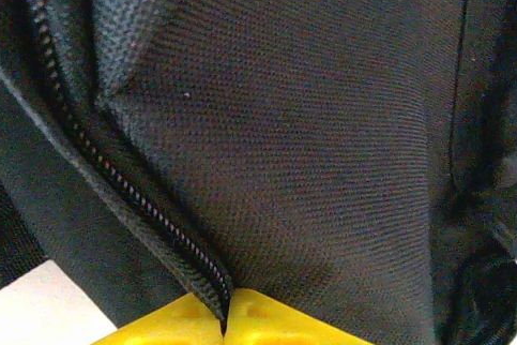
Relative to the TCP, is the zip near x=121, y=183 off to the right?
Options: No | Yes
No

